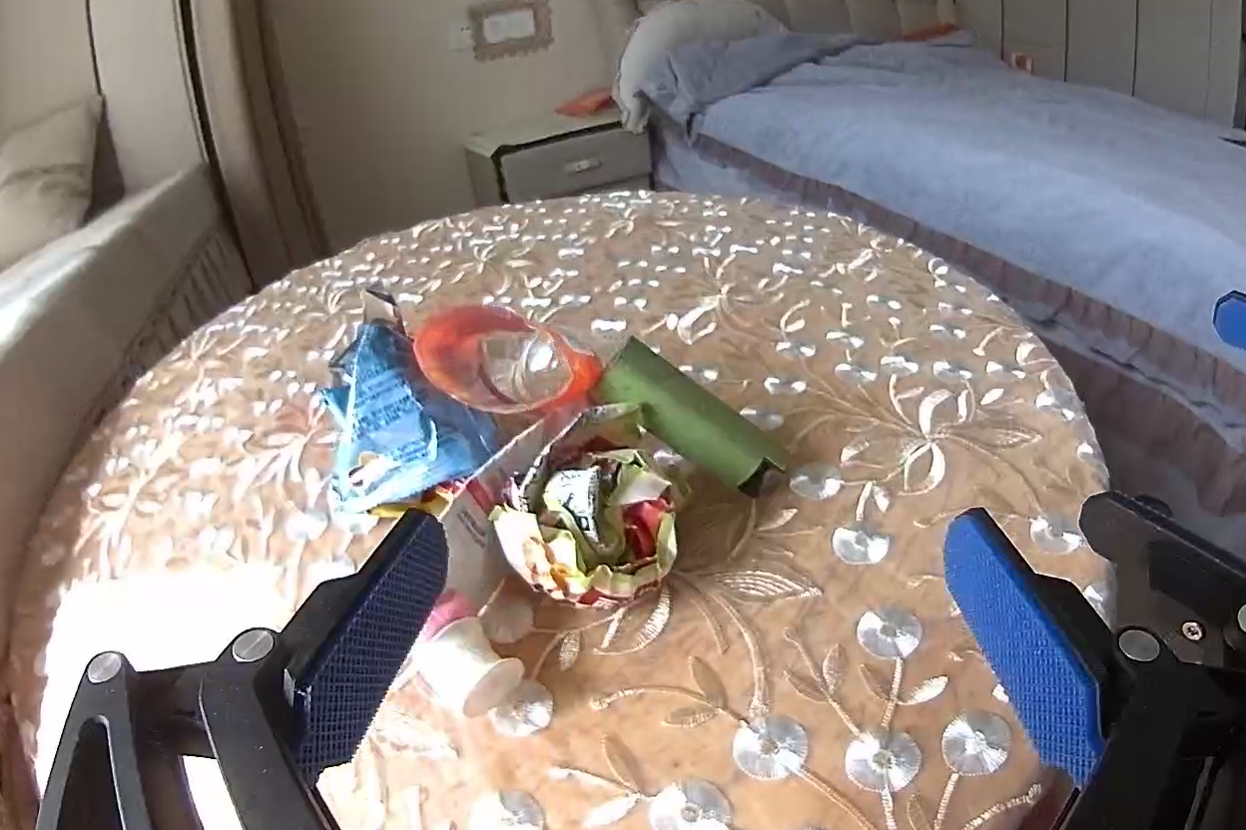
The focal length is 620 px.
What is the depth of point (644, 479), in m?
0.22
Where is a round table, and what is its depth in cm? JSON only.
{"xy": [789, 682], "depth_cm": 19.1}
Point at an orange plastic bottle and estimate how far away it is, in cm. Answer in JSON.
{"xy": [499, 363], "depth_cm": 24.7}
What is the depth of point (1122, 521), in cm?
10.2
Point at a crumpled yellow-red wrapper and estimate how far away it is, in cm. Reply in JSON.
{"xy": [594, 523], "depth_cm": 20.7}
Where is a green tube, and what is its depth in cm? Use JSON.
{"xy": [694, 418], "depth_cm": 25.1}
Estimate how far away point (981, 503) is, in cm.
25.0
